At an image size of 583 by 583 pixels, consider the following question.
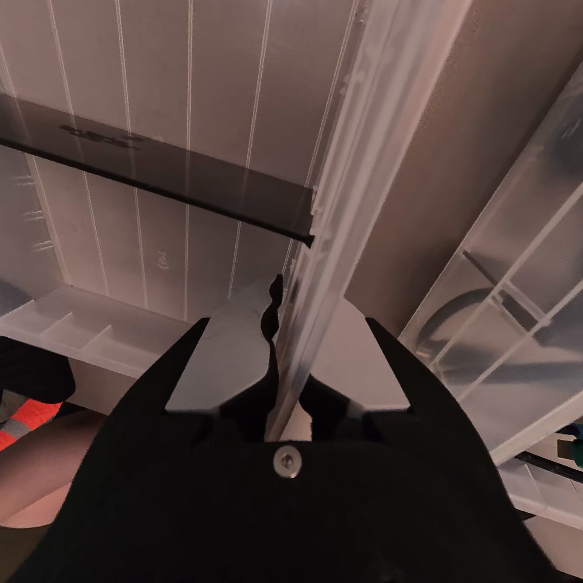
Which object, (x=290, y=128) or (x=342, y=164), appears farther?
(x=290, y=128)

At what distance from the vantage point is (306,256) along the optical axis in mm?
84

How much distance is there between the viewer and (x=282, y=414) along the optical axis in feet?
0.292

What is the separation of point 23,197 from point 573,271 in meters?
0.298

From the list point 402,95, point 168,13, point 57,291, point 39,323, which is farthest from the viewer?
point 57,291

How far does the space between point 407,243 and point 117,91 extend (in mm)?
178

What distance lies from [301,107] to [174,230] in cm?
10.8

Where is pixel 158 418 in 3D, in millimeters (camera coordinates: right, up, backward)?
(-34, -32, -62)

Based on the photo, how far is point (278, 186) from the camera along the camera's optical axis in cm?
12.4

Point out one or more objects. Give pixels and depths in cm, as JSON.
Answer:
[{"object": "slab", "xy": [158, 170], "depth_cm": 10.3}]

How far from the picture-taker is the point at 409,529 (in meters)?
0.041

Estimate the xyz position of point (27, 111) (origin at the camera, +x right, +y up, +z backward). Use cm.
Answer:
(-13.5, 9.2, -12.5)

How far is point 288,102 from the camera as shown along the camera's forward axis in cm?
11.8

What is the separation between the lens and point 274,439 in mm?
102

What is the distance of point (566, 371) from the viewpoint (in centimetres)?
6.5

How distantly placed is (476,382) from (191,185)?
0.138 metres

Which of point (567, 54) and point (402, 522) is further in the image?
point (567, 54)

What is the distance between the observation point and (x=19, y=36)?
12.4 cm
